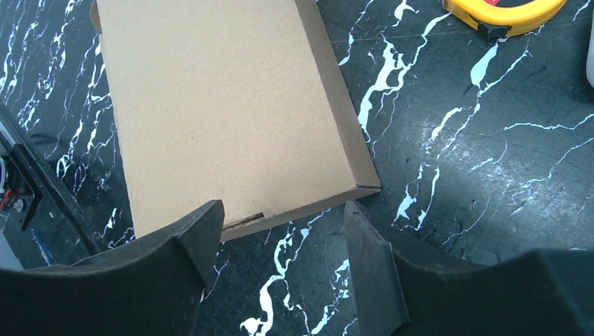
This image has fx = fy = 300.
How much distance separates the camera from the surface at <511, 194>?
Options: 18.0 centimeters | 5.2 centimeters | 33.4 centimeters | 9.7 centimeters
18.0 centimeters
How much distance separates the camera from the surface at <581, 50>?
Options: 9.8 centimeters | 5.6 centimeters | 16.8 centimeters
16.8 centimeters
How much distance separates the camera from the surface at <251, 179>?
Options: 9.6 centimeters | 19.1 centimeters | 37.7 centimeters | 4.9 centimeters
19.1 centimeters
How much distance separates the camera from the surface at <533, 187>?
Options: 11.9 centimeters | 17.5 centimeters
17.5 centimeters
